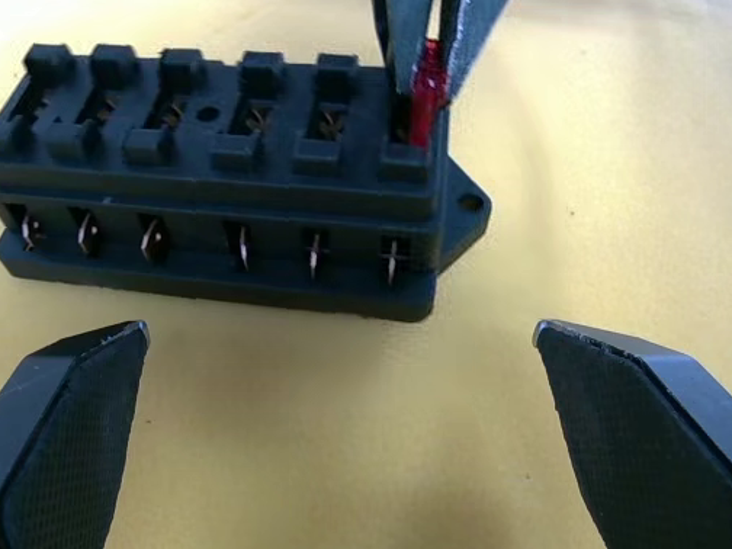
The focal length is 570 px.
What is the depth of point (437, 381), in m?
0.120
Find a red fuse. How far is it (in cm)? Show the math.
Pixel: (423, 93)
Opposite edges: (425, 147), (432, 40)
Span in the image = sqrt((432 - 425)**2 + (147 - 40)**2) = 107 px
True span ~ 1.9 cm
Depth = focal length * true span / span in the image = 570 * 1.9 / 107 = 10.1 cm
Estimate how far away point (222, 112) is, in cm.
12.2
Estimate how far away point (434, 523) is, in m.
0.103
